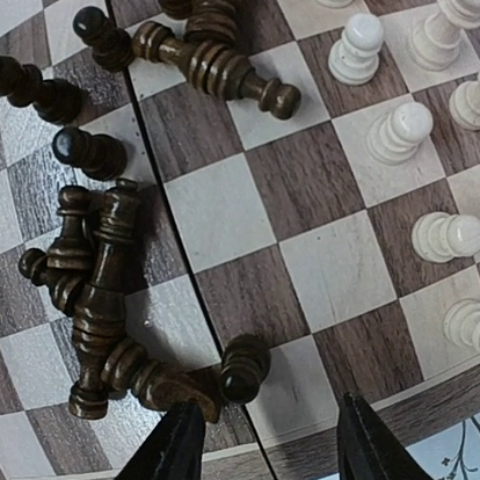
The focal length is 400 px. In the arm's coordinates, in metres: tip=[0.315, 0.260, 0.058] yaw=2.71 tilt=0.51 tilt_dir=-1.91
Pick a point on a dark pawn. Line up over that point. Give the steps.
Dark pawn: at (110, 43)
Where the gripper would land: (272, 383)
Offset right in the image: about -0.050 m
Offset up in the image: about 0.110 m
Image right, in the arm's axes = (cos(yaw), sin(yaw)) = (cos(2.71), sin(2.71)) = (-0.908, 0.418)
Image up, in the arm's axes = (-sin(yaw), cos(yaw)) = (-0.418, -0.908)
Move = offset right * image right + offset up * image up = -0.050 * (-0.908, 0.418) + 0.110 * (-0.418, -0.908) = (-0.001, -0.121) m
New position = tip + move = (0.315, 0.260) + (-0.001, -0.121) = (0.314, 0.139) m
Length of the move = sqrt((-0.001)^2 + (-0.121)^2) = 0.121 m
Lined up before the move (within 0.02 m)? 0.121 >= 0.02, so no
